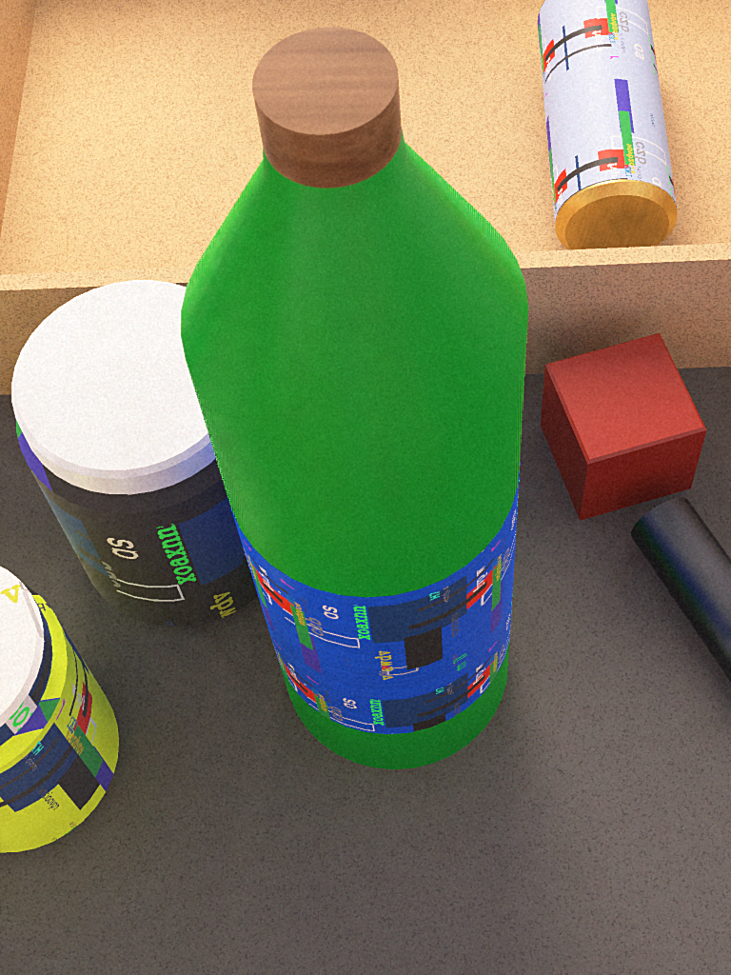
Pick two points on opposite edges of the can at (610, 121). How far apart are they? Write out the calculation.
True size ~ 5.1 cm
Edges: (547, 127), (663, 117)
Size in the image = sqrt((663 - 547)**2 + (127 - 117)**2) = 116 px
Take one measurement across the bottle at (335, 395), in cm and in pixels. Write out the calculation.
True size ~ 8.5 cm
Edges: (195, 388), (521, 406)
Size in the image = sqrt((521 - 195)**2 + (406 - 388)**2) = 326 px
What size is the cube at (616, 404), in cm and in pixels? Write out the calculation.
True size ~ 6.6 cm
Edges: (600, 348), (644, 501)
Size in the image = sqrt((644 - 600)**2 + (501 - 348)**2) = 159 px
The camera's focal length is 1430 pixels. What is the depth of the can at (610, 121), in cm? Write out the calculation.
Distance from the camera = focal length * true size / size in the image = 1430 * 5.1 / 116 = 62.9 cm
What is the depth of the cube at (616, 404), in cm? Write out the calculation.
Distance from the camera = focal length * true size / size in the image = 1430 * 6.6 / 159 = 59.4 cm
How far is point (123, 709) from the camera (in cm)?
55.9
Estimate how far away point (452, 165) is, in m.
0.681
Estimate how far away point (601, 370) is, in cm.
56.4
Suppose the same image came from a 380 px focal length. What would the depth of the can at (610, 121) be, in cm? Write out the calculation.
Distance from the camera = focal length * true size / size in the image = 380 * 5.1 / 116 = 16.7 cm
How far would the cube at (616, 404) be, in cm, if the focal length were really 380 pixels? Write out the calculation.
Distance from the camera = focal length * true size / size in the image = 380 * 6.6 / 159 = 15.8 cm
